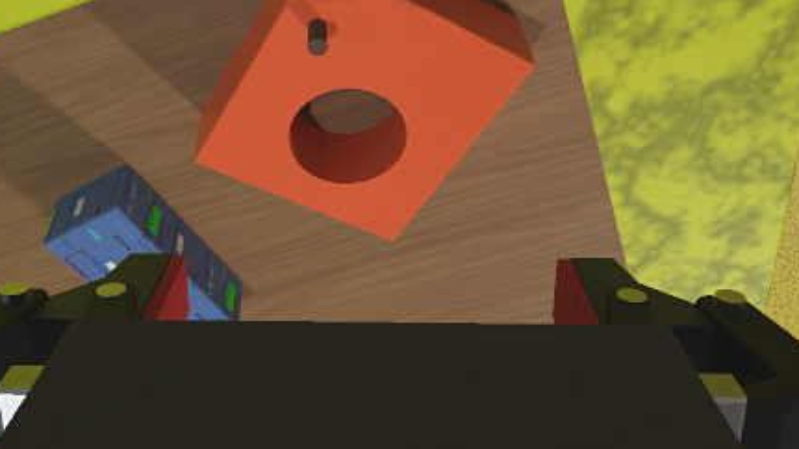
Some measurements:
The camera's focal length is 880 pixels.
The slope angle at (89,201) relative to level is 90°.
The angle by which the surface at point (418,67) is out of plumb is 90°.
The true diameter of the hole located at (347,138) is 4.1 centimetres.
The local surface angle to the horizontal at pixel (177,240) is 90°.
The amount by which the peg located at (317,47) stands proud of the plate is 1.2 centimetres.
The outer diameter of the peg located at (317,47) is 0.6 centimetres.
